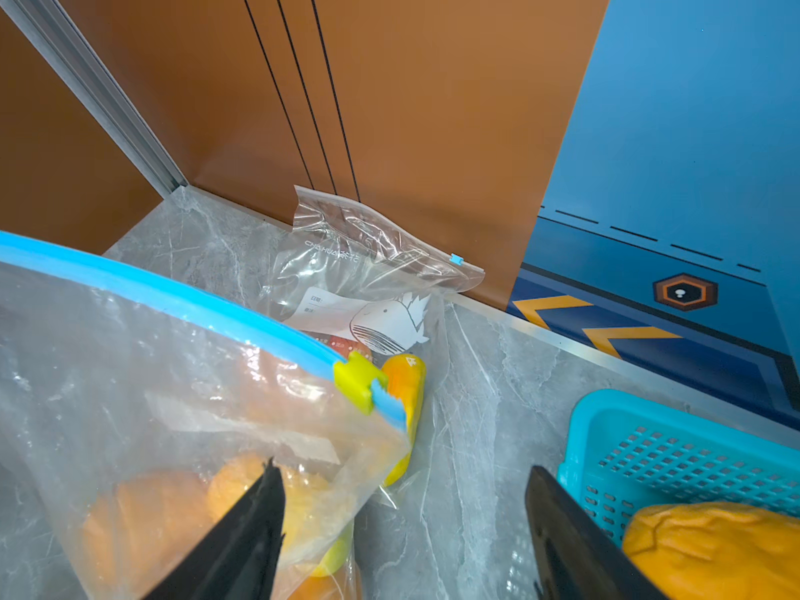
Q: how far do the fingers have to go forward to get to the teal basket at (647,455)
Answer in a sentence.
A: Along the tool axis, the teal basket at (647,455) sits beyond the tool tip by 12.9 cm.
Q: What's the lateral misalignment of the teal basket at (647,455) relative to the jaws? Answer in a sentence.
A: I need to move sideways to line up with the teal basket at (647,455), and the move is 19.6 cm to the right.
